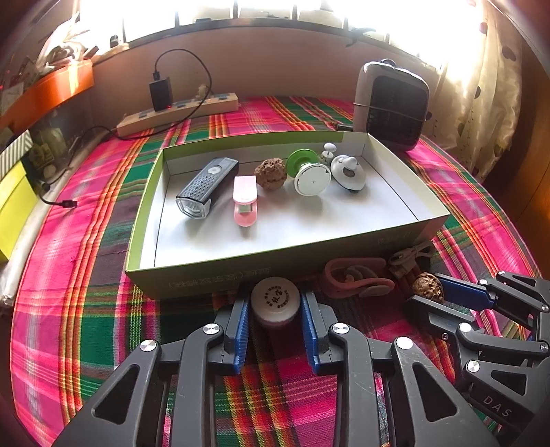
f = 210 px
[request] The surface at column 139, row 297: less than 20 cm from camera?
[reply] Yes
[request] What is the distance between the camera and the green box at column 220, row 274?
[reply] 10.9 cm
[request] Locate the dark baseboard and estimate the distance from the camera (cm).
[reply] I can't see the dark baseboard here.
